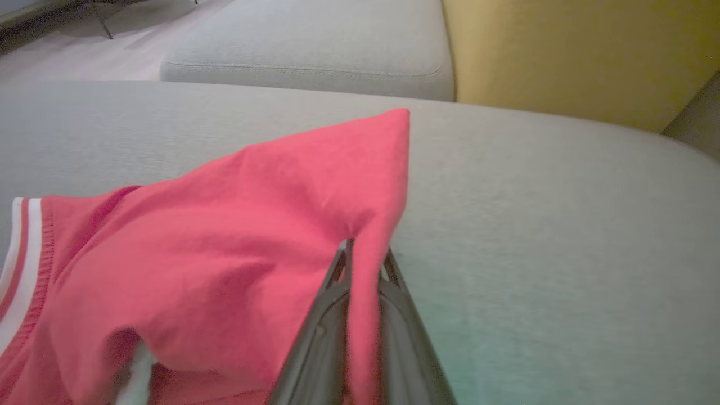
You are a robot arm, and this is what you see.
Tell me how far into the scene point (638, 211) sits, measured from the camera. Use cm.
20.8 cm
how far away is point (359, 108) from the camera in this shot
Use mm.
301 mm
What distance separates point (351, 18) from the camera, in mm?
530 mm
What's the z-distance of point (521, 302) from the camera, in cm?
15.8 cm
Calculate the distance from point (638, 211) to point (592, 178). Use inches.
1.6 in
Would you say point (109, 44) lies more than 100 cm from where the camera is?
Yes
